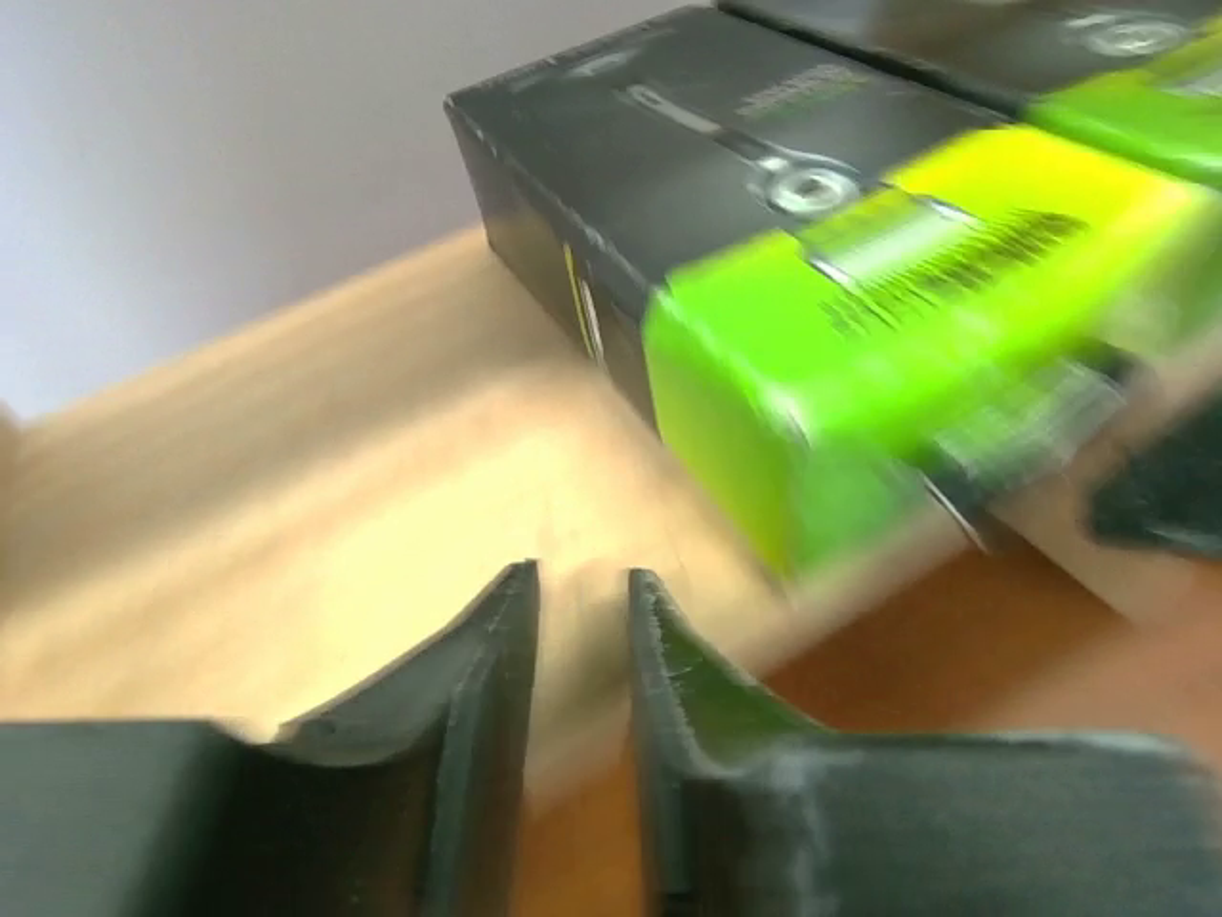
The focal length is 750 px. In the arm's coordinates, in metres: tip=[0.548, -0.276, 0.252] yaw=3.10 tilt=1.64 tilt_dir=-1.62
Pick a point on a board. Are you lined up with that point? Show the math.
Board: pixel (285, 480)
Going straight down, the gripper lands at: (597, 627)
Error right in the image ≈ -0.089 m
Error up in the image ≈ 0.055 m
Image right, in the arm's axes = (cos(yaw), sin(yaw)) = (cos(3.10), sin(3.10)) = (-0.999, 0.042)
Image up, in the arm's axes = (-sin(yaw), cos(yaw)) = (-0.042, -0.999)
Move = error right · image right + error up · image up = -0.089 · (-0.999, 0.042) + 0.055 · (-0.042, -0.999) = (0.087, -0.059) m
New position = tip + move = (0.548, -0.276) + (0.087, -0.059) = (0.635, -0.335) m
Distance to move = √(0.087² + (-0.059)²) = 0.105 m
Lined up (within 0.02 m)? 0.105 ≥ 0.02, so no
